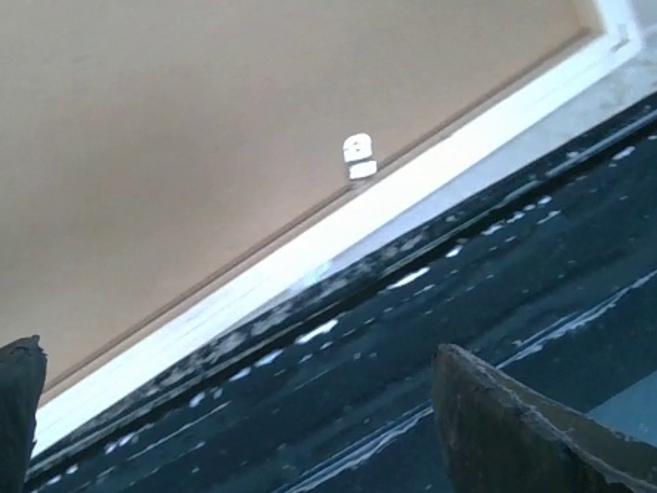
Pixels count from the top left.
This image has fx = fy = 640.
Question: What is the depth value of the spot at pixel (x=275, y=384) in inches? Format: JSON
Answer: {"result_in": 10.5}

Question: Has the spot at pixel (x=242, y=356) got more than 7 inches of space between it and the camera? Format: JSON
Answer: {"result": true}

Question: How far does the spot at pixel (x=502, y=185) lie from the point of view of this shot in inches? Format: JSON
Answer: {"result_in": 10.9}

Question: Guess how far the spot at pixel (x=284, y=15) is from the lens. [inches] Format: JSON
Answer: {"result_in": 9.0}

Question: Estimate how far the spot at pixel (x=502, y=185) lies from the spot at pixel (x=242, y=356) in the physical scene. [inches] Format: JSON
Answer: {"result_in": 5.2}

